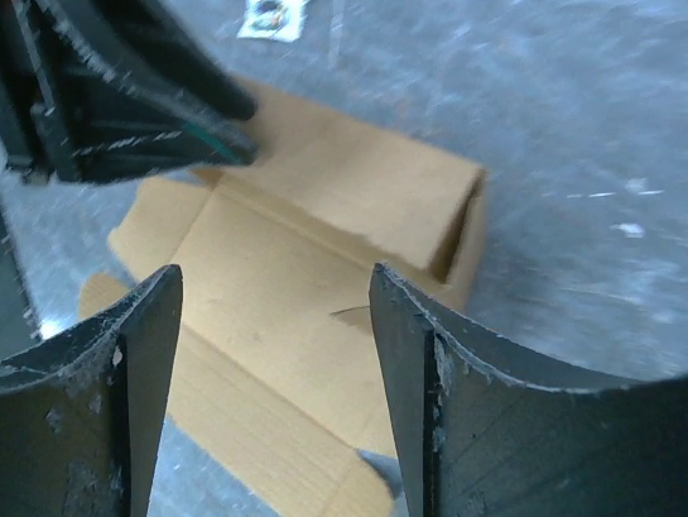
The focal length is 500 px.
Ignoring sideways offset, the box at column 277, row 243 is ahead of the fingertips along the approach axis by 0.11 meters.
